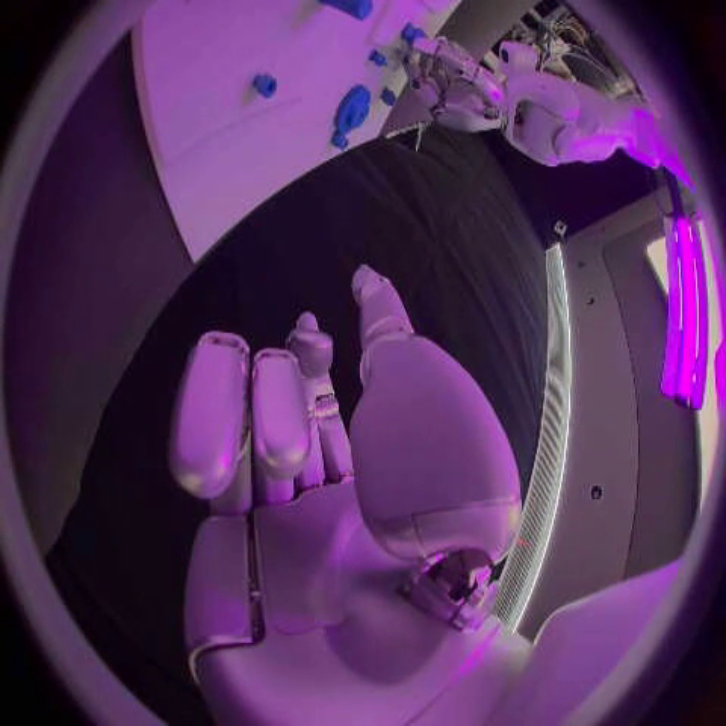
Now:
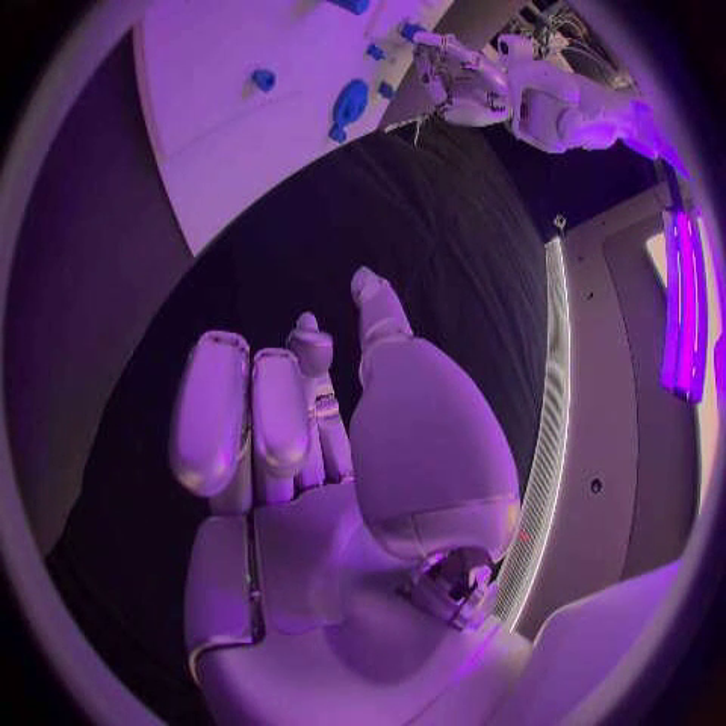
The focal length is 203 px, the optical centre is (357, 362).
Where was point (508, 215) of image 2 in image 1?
[508, 220]
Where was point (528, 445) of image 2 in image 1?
[528, 452]
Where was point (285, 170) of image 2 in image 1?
[285, 176]
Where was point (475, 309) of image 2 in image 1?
[475, 314]
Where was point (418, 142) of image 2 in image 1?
[419, 149]
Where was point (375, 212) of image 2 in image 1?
[376, 217]
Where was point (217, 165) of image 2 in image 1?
[218, 172]
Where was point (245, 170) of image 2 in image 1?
[246, 176]
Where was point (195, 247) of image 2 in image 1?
[195, 253]
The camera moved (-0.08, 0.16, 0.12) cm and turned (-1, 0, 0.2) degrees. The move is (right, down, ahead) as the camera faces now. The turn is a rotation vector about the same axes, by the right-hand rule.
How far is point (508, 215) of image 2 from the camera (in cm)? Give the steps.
Match in image 1: (508, 220)
Lens distortion: too large to triangulate
Depth by eye ≈ 147.1 cm
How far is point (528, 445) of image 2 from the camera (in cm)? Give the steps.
Match in image 1: (528, 452)
Lens distortion: too large to triangulate
Depth by eye ≈ 102.2 cm
